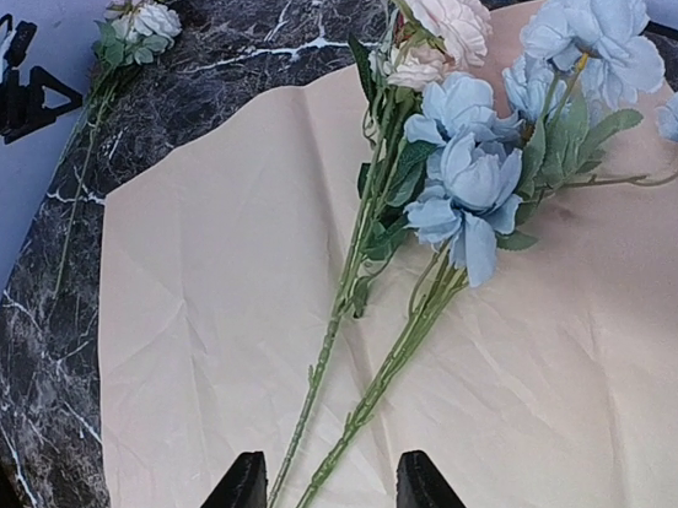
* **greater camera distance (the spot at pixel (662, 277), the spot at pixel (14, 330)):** The spot at pixel (14, 330).
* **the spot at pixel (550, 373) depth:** 208 mm.
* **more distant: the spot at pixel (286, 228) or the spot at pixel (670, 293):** The spot at pixel (286, 228).
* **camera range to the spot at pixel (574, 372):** 203 mm.
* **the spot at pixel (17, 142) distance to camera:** 474 mm.
